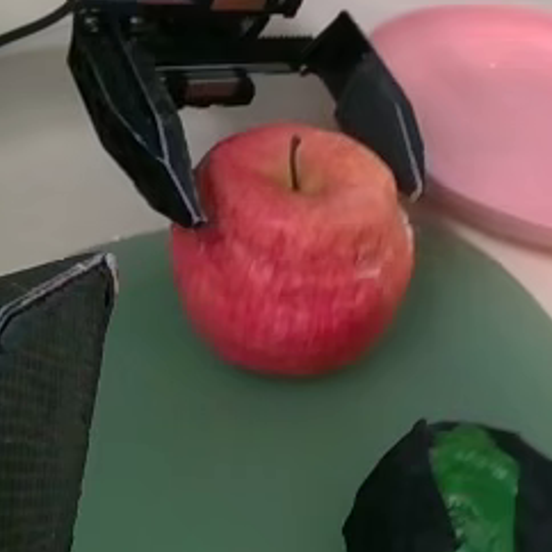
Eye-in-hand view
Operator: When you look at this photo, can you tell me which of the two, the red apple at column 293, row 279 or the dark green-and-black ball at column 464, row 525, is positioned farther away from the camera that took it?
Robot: the red apple
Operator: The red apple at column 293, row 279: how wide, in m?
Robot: ~0.073 m
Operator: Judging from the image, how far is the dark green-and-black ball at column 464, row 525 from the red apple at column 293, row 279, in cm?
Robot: ~8.3 cm
